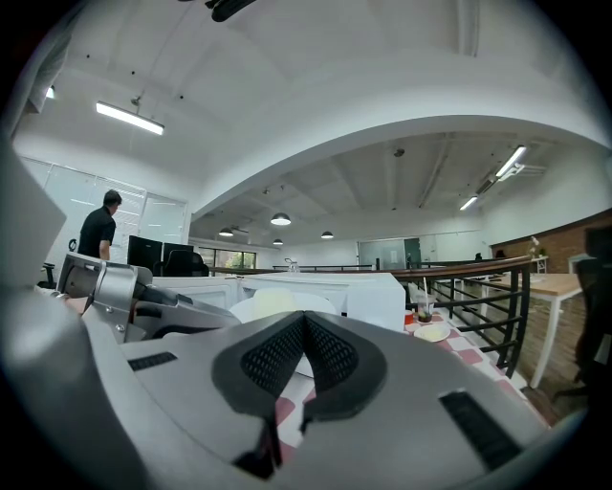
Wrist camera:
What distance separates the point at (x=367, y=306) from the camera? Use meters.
0.22 m

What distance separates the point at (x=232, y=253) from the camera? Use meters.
5.32 m

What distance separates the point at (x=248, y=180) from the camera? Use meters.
1.75 m

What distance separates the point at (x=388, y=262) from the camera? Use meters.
4.92 m

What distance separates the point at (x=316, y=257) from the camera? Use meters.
5.38 m

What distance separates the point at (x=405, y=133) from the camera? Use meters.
0.95 m

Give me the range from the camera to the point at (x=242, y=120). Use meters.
2.09 m

